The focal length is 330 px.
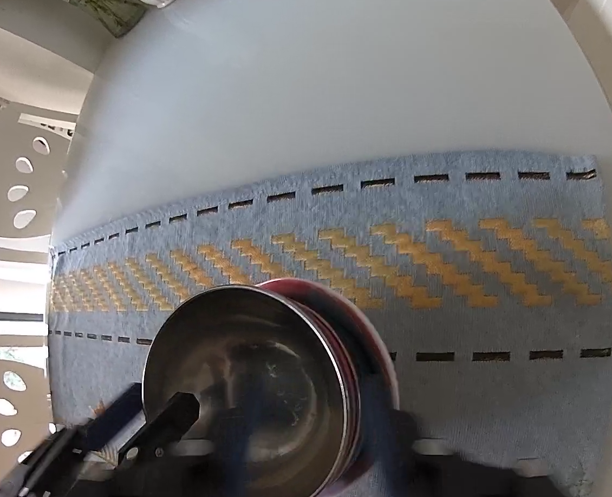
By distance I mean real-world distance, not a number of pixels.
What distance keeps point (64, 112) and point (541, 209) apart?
872 millimetres

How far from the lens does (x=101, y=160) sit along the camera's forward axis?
42.0cm

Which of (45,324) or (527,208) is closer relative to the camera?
(527,208)

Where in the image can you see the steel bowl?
(251, 403)

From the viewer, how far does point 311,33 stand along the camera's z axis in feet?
0.995

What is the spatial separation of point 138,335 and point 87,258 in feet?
0.534

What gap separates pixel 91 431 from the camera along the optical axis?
0.469 ft

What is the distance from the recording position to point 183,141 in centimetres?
34.0

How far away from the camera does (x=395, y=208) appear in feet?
0.756

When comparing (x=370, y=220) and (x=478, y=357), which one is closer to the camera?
(x=478, y=357)

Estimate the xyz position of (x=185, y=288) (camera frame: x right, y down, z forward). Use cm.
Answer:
(-11.2, 3.5, 29.5)

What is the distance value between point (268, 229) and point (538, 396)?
236mm

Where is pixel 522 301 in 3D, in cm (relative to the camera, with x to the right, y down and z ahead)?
(14.0, 2.9, 18.1)

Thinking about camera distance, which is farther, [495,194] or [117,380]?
[117,380]

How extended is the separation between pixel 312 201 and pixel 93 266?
0.308 meters

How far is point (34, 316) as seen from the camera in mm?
503

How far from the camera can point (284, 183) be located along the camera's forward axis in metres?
0.272

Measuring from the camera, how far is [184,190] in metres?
0.320
